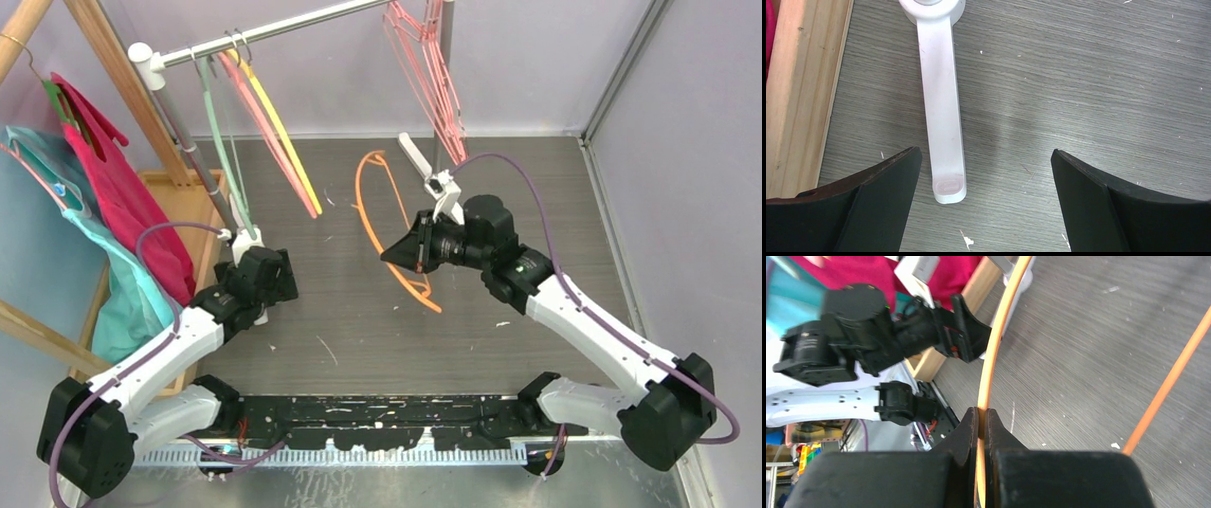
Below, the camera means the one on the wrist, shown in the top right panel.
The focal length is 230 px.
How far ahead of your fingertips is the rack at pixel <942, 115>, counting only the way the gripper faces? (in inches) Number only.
2.1
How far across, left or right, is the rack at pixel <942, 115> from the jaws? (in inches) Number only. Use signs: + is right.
-1.5
